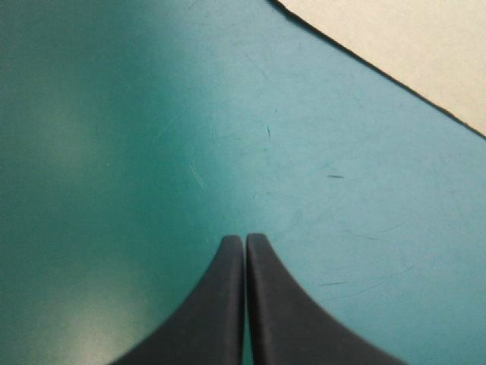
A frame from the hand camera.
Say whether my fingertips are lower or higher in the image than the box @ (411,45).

lower

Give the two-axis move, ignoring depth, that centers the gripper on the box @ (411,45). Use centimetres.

right by 11.7, up by 5.6

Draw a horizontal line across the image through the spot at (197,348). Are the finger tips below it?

no

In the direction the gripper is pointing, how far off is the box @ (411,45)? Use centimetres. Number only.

17.0

